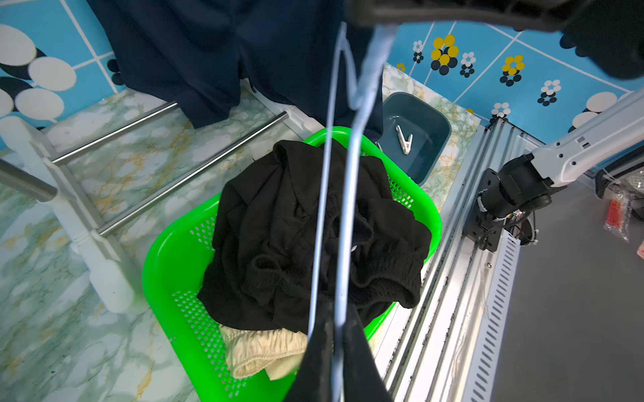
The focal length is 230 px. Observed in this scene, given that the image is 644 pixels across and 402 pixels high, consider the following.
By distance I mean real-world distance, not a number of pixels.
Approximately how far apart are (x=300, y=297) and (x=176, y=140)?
405 mm

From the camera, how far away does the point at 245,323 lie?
285mm

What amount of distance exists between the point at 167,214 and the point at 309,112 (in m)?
0.324

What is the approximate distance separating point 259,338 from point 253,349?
0.012 m

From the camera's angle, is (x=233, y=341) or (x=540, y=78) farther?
(x=540, y=78)

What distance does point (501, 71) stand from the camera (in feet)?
1.990

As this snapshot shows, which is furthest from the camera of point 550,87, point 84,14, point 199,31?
point 550,87

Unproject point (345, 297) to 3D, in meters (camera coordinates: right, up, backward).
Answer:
(0.005, -0.039, -0.088)

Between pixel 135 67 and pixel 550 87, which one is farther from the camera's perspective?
pixel 550 87

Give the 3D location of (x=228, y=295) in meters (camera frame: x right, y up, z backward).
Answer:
(-0.146, -0.140, -0.315)

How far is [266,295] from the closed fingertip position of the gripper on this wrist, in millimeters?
214

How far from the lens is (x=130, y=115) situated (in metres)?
0.472

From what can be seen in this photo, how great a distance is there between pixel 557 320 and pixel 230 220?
0.600 meters

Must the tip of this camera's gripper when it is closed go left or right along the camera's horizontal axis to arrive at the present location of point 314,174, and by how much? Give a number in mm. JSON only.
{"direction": "left", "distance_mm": 25}

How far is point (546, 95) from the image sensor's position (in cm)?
58.4

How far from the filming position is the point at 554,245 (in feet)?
1.616

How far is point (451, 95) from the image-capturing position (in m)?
0.715

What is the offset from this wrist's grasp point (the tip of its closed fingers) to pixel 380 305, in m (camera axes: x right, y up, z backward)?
(0.064, -0.096, -0.208)

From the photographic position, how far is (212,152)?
1.530ft

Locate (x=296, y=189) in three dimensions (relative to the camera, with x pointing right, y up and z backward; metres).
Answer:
(-0.047, -0.001, -0.298)

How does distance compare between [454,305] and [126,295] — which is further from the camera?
[454,305]

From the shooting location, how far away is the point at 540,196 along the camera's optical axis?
0.378 metres

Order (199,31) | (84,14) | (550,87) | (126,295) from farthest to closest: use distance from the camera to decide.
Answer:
(550,87), (84,14), (199,31), (126,295)

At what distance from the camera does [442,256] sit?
449 millimetres

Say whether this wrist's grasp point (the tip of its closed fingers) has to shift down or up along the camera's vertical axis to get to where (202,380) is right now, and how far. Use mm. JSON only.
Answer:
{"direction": "down", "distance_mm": 137}

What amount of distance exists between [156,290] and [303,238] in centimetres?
17.8

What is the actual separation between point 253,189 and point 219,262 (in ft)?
0.425
